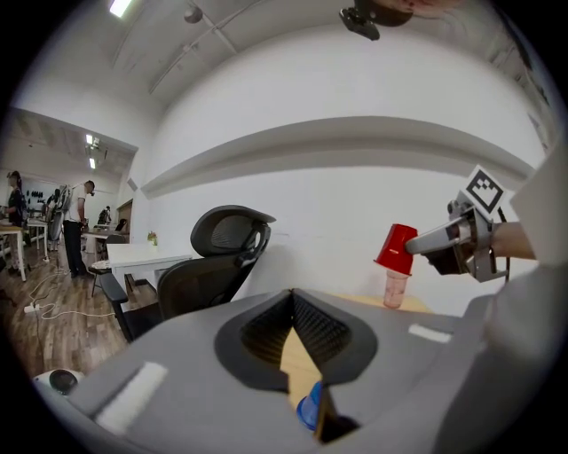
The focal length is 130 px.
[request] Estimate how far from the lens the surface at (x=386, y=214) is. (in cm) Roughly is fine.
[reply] 51 cm
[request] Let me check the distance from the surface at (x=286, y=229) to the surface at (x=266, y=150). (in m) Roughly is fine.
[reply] 0.49 m
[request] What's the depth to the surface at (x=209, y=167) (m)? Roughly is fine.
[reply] 0.93 m
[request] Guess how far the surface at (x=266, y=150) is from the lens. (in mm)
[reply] 735 mm
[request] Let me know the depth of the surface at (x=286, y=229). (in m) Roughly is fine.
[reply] 0.67 m
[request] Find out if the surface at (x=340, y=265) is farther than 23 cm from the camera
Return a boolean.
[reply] true
